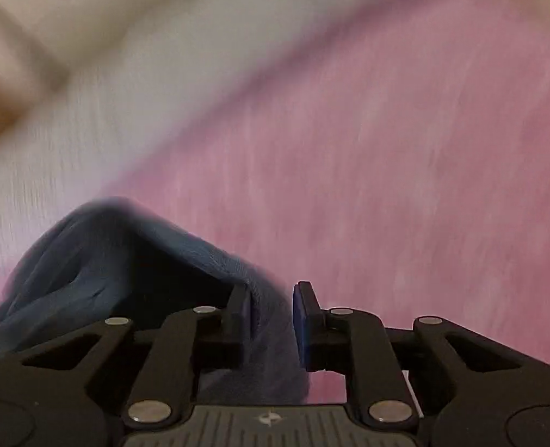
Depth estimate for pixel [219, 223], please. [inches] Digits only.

28.8

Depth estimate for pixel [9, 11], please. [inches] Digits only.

56.1

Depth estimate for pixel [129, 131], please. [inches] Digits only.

33.2

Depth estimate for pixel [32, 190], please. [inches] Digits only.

37.7

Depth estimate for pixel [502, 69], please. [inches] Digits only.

22.2

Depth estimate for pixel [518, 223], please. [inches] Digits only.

18.2

